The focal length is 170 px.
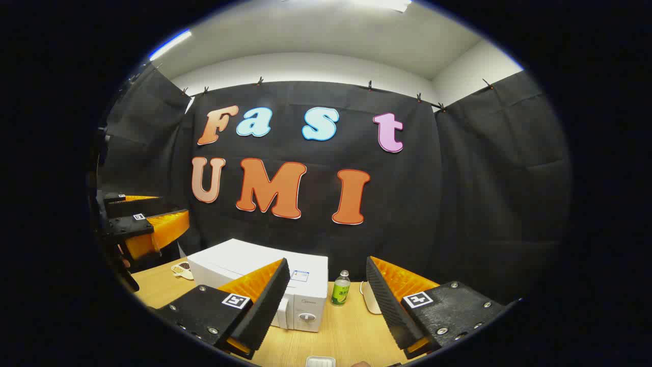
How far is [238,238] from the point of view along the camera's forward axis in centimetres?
77.4

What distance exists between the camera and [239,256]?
42.7 centimetres

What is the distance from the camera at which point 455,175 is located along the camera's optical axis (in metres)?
0.726

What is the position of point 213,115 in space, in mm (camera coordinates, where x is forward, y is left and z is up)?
(777, 757, 547)

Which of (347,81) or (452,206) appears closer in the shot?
(452,206)

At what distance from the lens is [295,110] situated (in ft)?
2.742

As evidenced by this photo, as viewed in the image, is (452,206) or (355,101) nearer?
(452,206)

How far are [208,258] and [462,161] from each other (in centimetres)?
125.4

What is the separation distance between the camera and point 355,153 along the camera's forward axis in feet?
2.696

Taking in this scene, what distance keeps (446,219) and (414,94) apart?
1112 mm

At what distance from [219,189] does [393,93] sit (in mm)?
1322

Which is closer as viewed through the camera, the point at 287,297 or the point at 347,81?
the point at 287,297

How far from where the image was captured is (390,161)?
2.719 ft

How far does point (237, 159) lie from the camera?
77.3 cm

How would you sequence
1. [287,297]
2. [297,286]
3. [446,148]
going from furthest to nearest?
[446,148]
[297,286]
[287,297]

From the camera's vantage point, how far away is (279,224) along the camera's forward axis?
77.8 centimetres

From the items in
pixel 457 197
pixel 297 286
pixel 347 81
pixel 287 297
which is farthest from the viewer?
pixel 347 81

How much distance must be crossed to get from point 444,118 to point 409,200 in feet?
2.458

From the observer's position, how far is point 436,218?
793 mm

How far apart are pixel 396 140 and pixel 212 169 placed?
107.2cm

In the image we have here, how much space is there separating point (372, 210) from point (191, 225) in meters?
1.058

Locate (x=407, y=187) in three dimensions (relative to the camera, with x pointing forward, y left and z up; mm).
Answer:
(813, -443, 3)

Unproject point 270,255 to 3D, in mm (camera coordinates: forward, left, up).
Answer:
(502, 197, -269)
